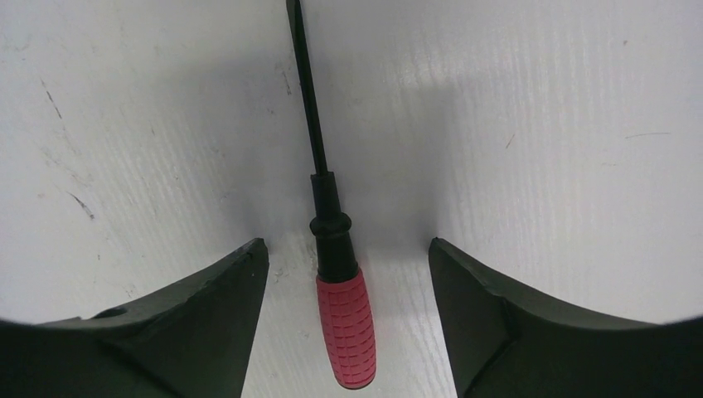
(1) What distance is there between the table at (540, 124) and the screwdriver at (344, 327)? [millimeters] Roughly is fine.
Solution: approx. 109 mm
(2) what's the real distance the point at (584, 41) to the point at (140, 234)
[millimeters] Roughly is fine.
Solution: approx. 187 mm
(3) Find the depth of the screwdriver at (344, 327). [millimeters] Roughly is fine.
Solution: approx. 145 mm
(4) Looking at this photo, what's the depth of the point at (14, 209)? [millimeters] Roughly is fine.
Solution: approx. 148 mm
